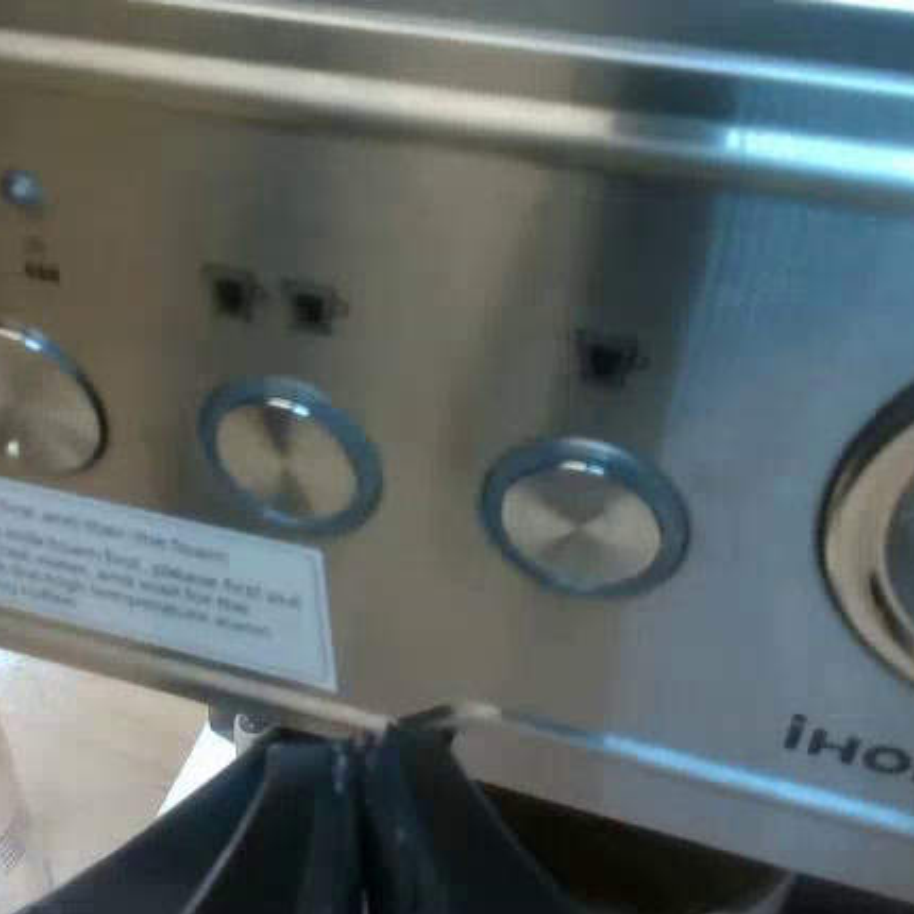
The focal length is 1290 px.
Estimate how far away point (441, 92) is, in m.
0.10
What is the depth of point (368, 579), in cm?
13.9
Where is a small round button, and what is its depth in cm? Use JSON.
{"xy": [579, 511], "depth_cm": 12.1}
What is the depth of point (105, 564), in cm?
15.3
